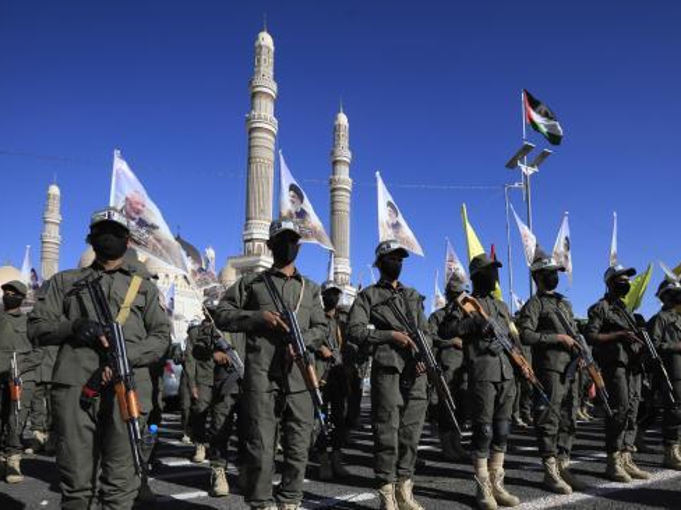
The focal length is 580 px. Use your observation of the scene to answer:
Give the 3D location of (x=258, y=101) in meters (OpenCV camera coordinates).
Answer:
(-5.38, -10.24, 39.02)

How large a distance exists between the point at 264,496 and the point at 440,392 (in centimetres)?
182

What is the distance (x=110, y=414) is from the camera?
3481mm

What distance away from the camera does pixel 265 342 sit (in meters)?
4.18

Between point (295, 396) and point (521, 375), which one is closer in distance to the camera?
point (295, 396)

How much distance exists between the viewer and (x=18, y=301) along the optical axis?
26.4ft

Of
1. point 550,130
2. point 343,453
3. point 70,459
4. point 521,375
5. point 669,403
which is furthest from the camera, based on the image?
point 550,130

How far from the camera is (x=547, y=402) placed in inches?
212

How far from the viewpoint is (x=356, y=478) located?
6272 mm

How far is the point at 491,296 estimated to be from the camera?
5653 mm

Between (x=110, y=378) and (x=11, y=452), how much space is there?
4.52m

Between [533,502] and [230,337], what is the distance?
13.9 ft

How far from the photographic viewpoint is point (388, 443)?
4574mm

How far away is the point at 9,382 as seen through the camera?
6482mm

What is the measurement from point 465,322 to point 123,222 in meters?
2.93

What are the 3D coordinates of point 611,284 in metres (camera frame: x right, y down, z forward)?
(3.14, 0.35, 6.51)

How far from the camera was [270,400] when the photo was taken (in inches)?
160

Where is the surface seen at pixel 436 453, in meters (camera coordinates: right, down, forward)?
(1.31, 2.72, 7.86)

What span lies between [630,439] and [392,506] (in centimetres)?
303

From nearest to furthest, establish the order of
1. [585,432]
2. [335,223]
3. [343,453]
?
[343,453] → [585,432] → [335,223]

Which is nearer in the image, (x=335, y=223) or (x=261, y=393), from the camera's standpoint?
(x=261, y=393)

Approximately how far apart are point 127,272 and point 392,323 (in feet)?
7.07

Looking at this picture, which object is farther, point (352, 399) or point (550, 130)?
point (550, 130)
